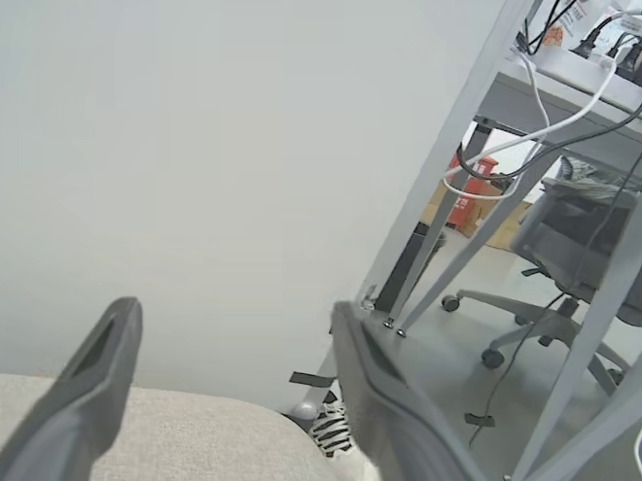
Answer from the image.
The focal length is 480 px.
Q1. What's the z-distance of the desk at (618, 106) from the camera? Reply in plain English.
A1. Estimated at 63.9 centimeters.

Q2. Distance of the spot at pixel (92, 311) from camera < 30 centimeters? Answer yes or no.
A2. no

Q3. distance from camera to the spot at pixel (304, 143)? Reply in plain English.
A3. 47.4 centimeters.

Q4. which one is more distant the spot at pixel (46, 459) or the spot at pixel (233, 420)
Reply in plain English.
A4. Looks like the spot at pixel (233, 420).

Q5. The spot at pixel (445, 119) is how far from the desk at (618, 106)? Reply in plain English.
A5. About 26.1 centimeters, straight-line.

